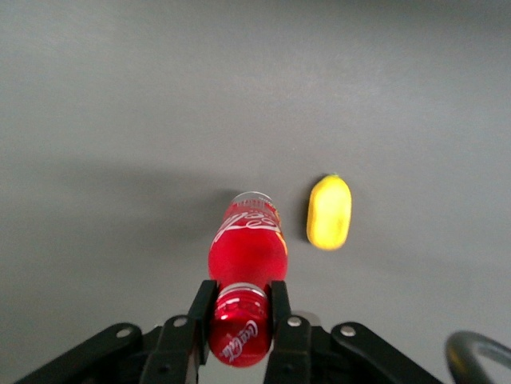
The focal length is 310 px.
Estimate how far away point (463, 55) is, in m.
0.341
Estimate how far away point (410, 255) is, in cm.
39.6
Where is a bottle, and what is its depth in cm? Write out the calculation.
Position in the image: (247, 258)
Opposite edges: (215, 279), (282, 279)
Size in the image = 282 - 215 = 67 px
Physical size ≈ 3.6 cm
Depth = focal length × physical size / size in the image = 310 × 3.6 / 67 = 16.7 cm
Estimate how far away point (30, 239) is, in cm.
38.9
